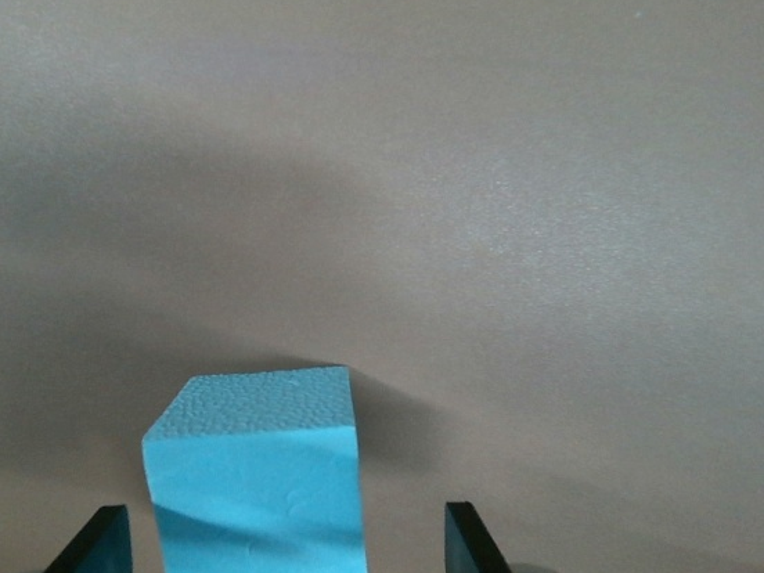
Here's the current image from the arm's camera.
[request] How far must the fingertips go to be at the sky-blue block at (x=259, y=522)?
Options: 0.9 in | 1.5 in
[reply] 0.9 in
